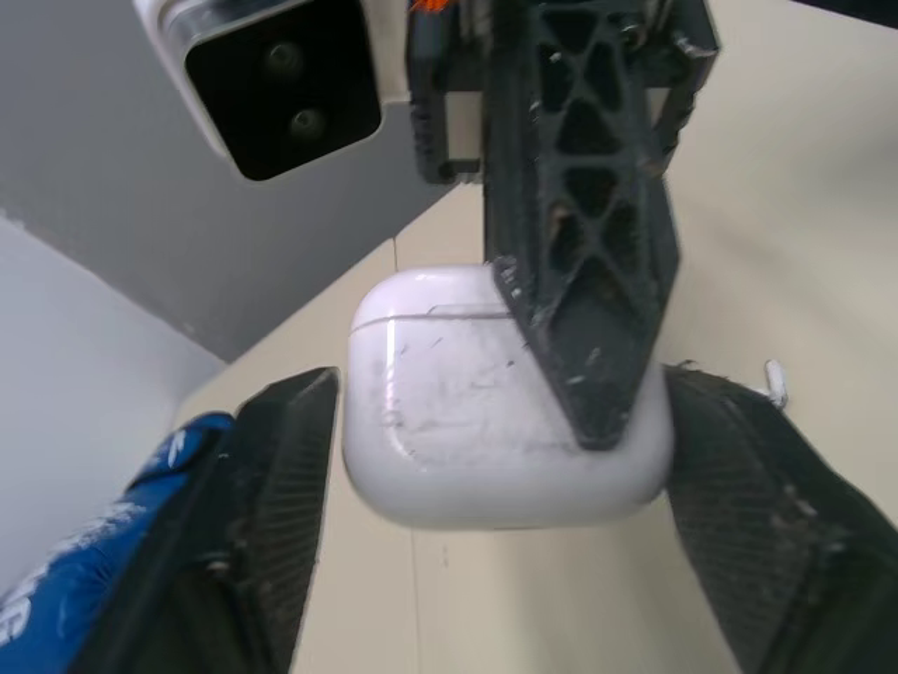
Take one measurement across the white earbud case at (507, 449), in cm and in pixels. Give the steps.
Actual size ≈ 3.3 cm
Opposite edges: (507, 315), (507, 528)
Size in pixels = 528 - 315 = 213 px
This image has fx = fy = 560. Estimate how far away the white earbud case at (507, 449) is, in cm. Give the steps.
Depth = focal length * actual size / size in pixels = 560 * 3.3 / 213 = 8.7 cm
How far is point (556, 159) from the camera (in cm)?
7.9
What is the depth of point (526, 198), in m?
0.08
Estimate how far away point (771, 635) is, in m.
0.07
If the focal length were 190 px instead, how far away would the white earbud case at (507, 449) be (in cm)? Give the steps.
Depth = focal length * actual size / size in pixels = 190 * 3.3 / 213 = 2.9 cm
